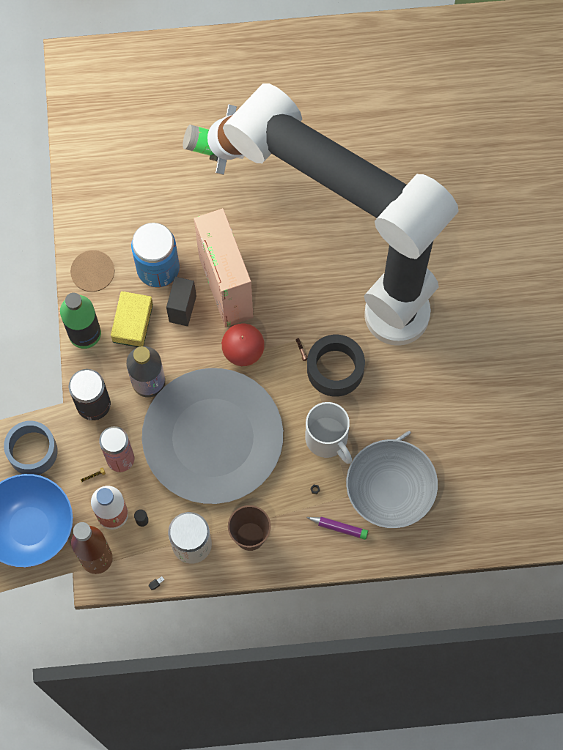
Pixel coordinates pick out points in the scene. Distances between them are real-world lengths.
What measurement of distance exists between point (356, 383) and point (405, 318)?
0.562 ft

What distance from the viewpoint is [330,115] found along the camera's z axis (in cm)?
332.0

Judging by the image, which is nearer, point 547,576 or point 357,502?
point 357,502

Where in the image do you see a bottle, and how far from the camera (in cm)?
(80, 321), 303.8 cm

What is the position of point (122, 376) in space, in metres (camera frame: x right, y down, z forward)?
(-0.305, 0.002, 3.148)

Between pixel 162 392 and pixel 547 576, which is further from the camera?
pixel 547 576

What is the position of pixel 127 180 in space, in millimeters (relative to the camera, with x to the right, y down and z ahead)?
(-307, -390, 3276)

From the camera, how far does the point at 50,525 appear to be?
3.05 metres

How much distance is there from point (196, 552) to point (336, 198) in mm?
788

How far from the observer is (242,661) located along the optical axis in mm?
2471

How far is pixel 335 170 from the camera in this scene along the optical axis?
276.9 cm

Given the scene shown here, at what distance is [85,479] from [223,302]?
42.2 centimetres

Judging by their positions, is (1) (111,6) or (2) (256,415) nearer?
(2) (256,415)

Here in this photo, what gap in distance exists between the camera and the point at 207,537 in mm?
2938

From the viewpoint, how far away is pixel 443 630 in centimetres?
248.4

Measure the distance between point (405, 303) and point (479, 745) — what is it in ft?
3.84

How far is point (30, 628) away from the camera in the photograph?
3.73m

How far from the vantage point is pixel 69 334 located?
311.2 cm
